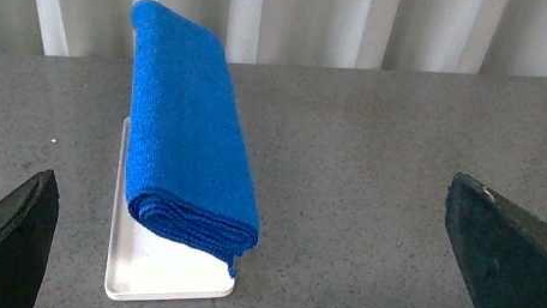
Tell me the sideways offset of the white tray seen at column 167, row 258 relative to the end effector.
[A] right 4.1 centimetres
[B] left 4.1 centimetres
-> [B]
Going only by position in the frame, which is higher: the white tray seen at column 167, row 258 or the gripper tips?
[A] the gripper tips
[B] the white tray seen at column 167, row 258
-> [A]
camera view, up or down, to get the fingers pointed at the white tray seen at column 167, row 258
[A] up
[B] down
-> [B]
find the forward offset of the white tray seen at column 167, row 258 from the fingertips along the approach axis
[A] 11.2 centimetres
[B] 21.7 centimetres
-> [B]
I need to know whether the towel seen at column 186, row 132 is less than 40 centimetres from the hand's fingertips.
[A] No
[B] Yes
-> [B]
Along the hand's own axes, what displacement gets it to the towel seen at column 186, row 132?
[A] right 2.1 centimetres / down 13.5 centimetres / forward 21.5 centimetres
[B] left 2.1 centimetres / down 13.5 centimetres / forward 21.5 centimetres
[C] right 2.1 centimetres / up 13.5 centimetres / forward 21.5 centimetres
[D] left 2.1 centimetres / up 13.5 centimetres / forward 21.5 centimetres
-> [B]
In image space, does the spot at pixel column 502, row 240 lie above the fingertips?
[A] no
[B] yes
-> [A]
